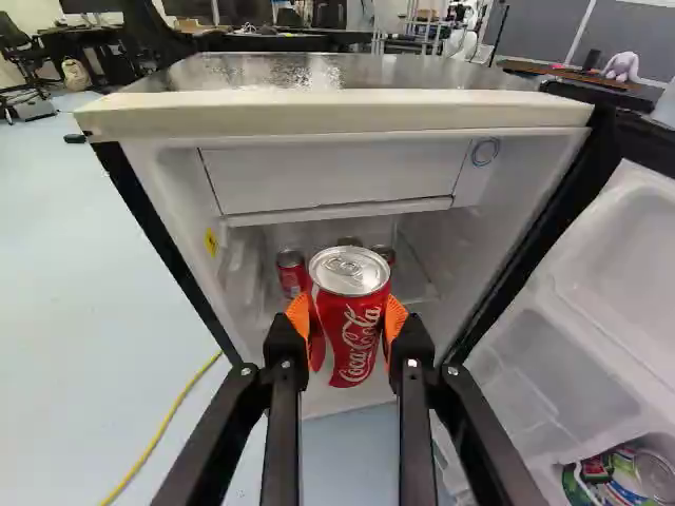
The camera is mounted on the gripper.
Operator: Let me know the depth of the red Coca-Cola can @ 349,353.
[A] 3.1 in
[B] 9.2 in
[C] 6.4 in
[D] 4.4 in
Robot: [C]
Operator: How much is the distance from the fridge @ 348,109 to the red Coca-Cola can @ 349,353?
[A] 1.9 in
[B] 7.1 in
[C] 3.7 in
Robot: [B]
Operator: Need to know the nearer one: the fridge @ 348,109 or the spot at pixel 610,312.
[A] the fridge @ 348,109
[B] the spot at pixel 610,312
Robot: [A]
Operator: Depth-wise, how much farther is the spot at pixel 175,450 than the spot at pixel 536,200?
[A] 6.7 in
[B] 14.2 in
[C] 9.8 in
[D] 4.6 in
Robot: [B]
Operator: How much distance separates the camera from the spot at pixel 280,390?
[A] 4.5 in
[B] 2.2 in
Robot: [A]
